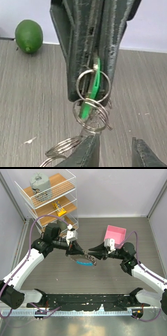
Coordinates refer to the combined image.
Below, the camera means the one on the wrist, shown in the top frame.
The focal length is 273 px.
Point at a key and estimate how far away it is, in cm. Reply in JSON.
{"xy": [97, 76], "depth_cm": 14.4}
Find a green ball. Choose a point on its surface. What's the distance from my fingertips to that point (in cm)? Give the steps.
Where the fingertips would meet: pixel (114, 144), depth: about 14.9 cm
Green ball: pixel (29, 35), depth: about 61.8 cm
Ahead = object depth - fingertip depth = 61.8 - 14.9 = 46.9 cm
Right of the fingertips: about -20.1 cm
Down from the fingertips: about -18.9 cm
Total distance = sqrt(ahead^2 + right^2 + down^2) = sqrt(46.9^2 + (-20.1)^2 + (-18.9)^2) = 54.4 cm
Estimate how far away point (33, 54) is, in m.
0.652
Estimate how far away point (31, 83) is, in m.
0.577
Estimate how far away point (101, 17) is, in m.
0.144
